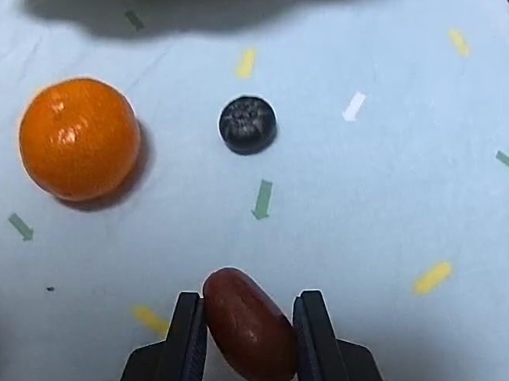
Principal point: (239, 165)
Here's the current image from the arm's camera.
> If the camera's axes are x right, y down, z forward, what are the coordinates of the blueberry relative to the camera, in cm?
[0.0, -2.0, 17.3]
